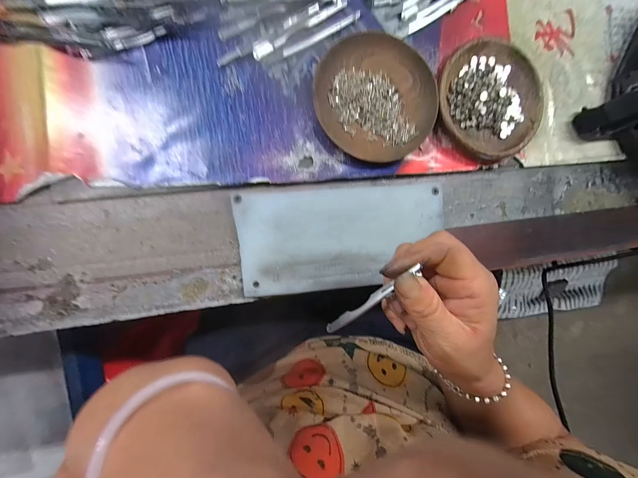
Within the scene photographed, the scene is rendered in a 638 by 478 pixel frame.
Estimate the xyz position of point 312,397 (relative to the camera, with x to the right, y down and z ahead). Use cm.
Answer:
(-0.7, 16.3, 27.8)

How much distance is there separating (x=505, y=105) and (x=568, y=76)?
0.10 metres

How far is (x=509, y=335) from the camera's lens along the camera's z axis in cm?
103.8

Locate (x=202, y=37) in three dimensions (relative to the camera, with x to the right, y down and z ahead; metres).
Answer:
(-0.103, -0.178, 0.239)

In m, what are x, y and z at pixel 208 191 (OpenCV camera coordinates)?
(-0.099, -0.042, 0.242)

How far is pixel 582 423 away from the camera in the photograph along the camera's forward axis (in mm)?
1212

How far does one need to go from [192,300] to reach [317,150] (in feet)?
0.58

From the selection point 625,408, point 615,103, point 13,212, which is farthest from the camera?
point 625,408

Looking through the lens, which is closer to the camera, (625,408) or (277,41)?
(277,41)

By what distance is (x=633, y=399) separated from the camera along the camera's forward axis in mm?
1123

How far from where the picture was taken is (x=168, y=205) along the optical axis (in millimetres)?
240

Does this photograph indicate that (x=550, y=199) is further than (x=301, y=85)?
Yes

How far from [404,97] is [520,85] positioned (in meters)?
0.13

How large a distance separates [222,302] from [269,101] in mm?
191

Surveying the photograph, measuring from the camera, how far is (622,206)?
306 millimetres

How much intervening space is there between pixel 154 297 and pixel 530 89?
41.4 cm

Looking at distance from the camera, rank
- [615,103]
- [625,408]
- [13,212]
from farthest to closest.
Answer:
1. [625,408]
2. [615,103]
3. [13,212]

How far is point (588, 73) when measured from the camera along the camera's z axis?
0.980 feet

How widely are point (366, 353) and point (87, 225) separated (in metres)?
0.30

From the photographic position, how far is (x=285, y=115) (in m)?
0.25

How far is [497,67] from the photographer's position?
272 millimetres

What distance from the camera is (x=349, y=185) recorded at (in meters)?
0.26

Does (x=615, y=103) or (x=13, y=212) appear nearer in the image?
(x=13, y=212)
